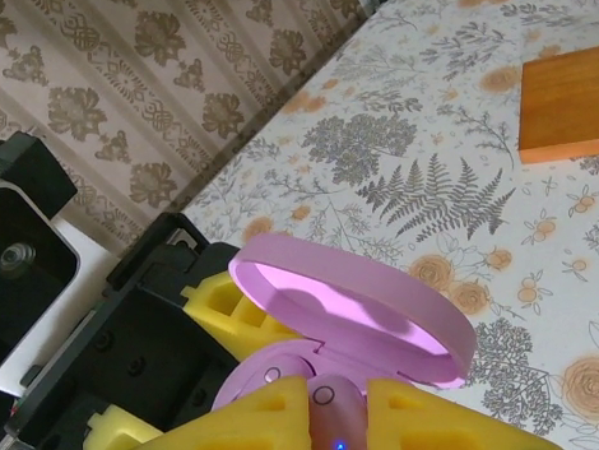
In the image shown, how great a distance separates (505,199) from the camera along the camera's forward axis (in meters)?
0.412

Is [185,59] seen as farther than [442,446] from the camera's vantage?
Yes

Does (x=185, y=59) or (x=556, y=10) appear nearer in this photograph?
(x=556, y=10)

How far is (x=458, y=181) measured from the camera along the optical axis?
45.1cm

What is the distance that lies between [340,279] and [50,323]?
0.366 feet

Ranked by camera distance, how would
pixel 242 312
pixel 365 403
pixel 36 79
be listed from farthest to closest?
1. pixel 36 79
2. pixel 242 312
3. pixel 365 403

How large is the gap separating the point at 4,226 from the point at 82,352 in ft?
0.164

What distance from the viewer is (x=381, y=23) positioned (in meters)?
0.699

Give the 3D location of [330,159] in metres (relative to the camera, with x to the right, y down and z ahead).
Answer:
(0.036, -0.074, 0.567)

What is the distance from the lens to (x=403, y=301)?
8.9 cm

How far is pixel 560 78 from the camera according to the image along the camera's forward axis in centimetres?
43.8

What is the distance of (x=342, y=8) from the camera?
31.01 inches

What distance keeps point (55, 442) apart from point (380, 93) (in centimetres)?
53.2

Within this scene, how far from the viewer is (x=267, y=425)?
0.243 feet

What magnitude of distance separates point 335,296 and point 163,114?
624 millimetres

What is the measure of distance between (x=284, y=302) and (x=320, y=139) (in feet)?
1.603

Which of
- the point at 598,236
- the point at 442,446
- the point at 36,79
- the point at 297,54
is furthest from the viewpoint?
the point at 297,54

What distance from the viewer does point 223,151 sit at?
75.6 cm

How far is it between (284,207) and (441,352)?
456mm

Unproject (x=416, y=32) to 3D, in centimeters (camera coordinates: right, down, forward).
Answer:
(15.4, -25.3, 64.0)

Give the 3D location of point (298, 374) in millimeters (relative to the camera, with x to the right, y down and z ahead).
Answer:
(0, 35, 120)

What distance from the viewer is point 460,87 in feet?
1.734

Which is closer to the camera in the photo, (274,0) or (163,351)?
(163,351)
